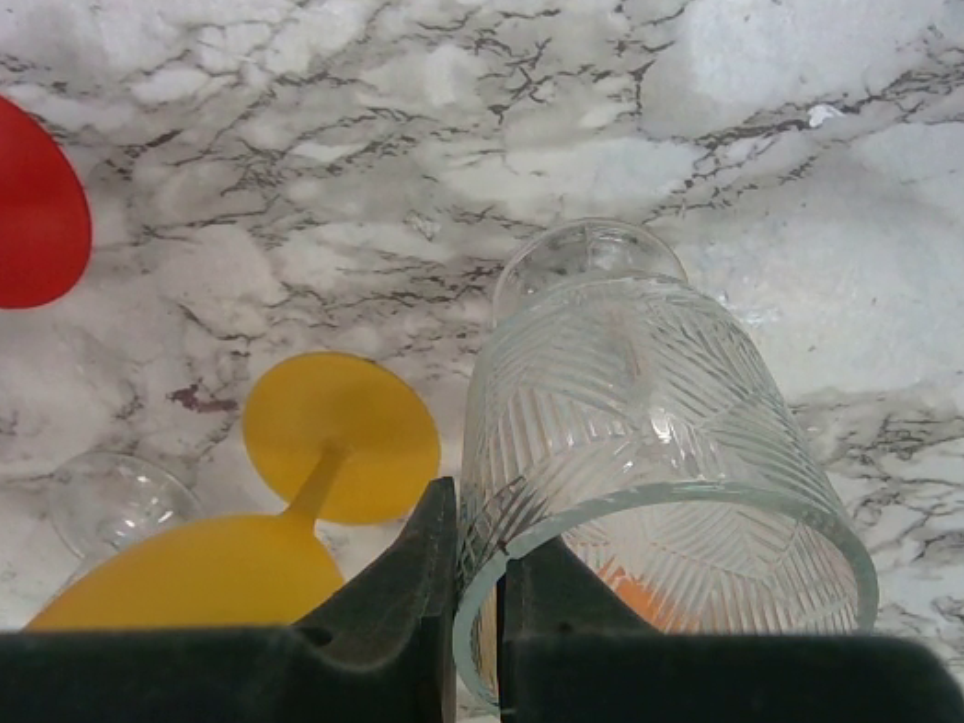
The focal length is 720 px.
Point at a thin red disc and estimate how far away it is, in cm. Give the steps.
Location: (10, 212)
Endpoints: (11, 103), (11, 308)
Apparent size = 308 − 103 = 205 px
Actual size ≈ 7.0 cm
Distance from the camera = focal length × actual size / apparent size = 720 × 7.0 / 205 = 24.6 cm
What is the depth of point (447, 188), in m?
0.225
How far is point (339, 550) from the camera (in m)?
0.299
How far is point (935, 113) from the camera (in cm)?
20.5
